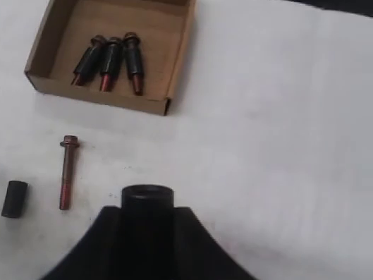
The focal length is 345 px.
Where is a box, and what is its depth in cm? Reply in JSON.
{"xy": [179, 53], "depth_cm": 36.2}
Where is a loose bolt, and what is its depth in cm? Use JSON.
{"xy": [66, 174], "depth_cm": 34.8}
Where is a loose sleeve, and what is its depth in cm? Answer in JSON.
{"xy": [14, 199], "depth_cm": 33.3}
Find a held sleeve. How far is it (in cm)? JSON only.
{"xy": [146, 241], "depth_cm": 10.6}
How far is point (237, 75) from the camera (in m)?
0.398
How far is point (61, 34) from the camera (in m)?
0.409
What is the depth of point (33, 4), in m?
0.433
